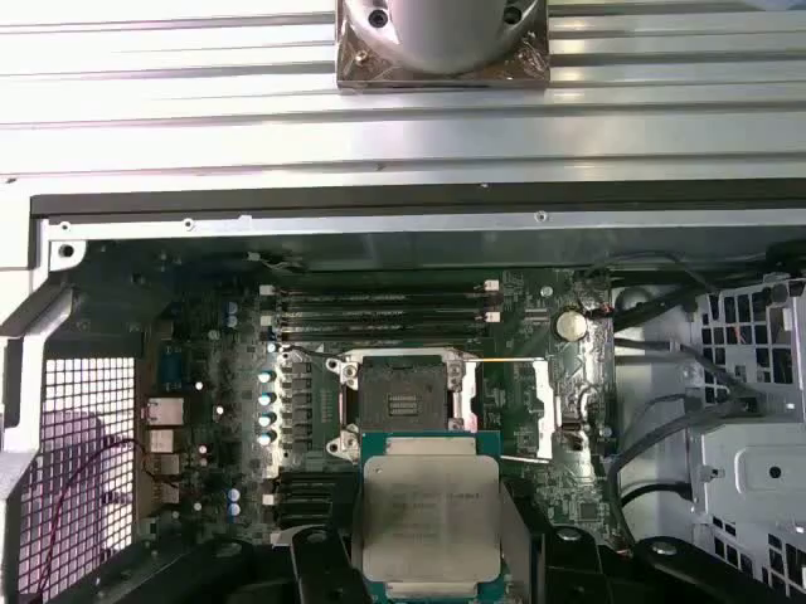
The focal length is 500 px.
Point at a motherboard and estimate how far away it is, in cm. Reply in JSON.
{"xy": [278, 365], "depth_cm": 33.8}
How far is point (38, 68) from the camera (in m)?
0.368
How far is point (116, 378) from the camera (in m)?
0.287
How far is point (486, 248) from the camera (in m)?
0.281
